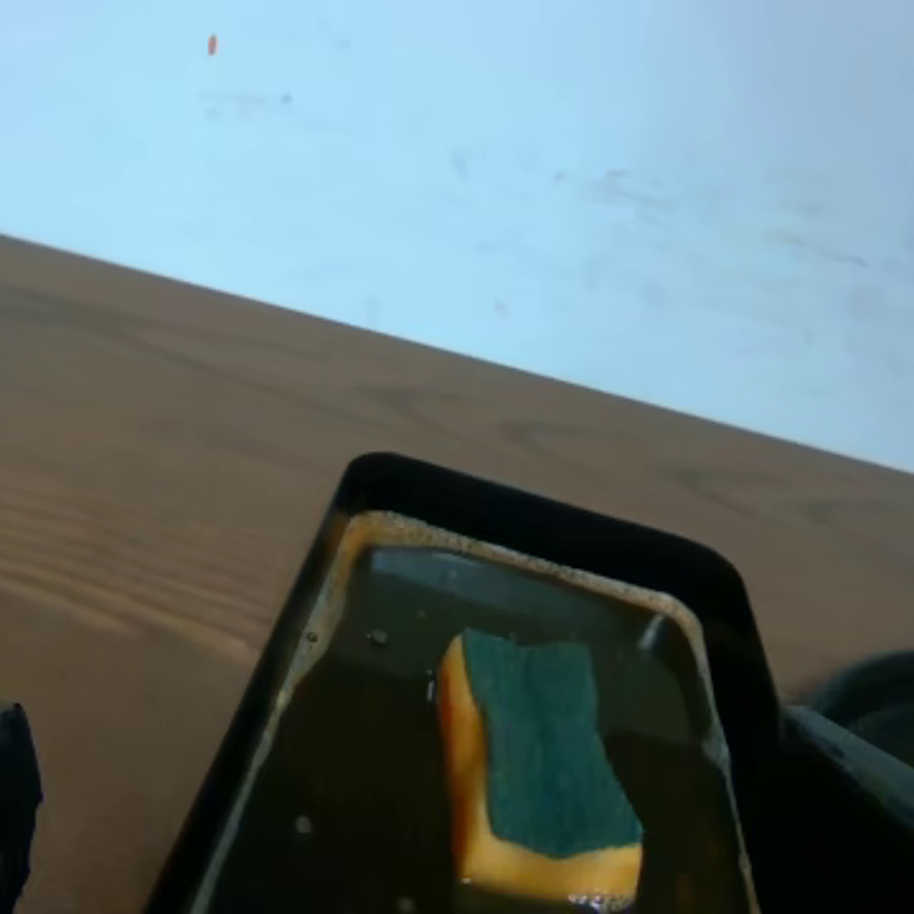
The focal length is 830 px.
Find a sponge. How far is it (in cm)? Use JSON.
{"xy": [547, 823], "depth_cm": 24.9}
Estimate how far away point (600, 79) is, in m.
0.508
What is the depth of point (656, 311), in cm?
57.7
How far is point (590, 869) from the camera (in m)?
0.246
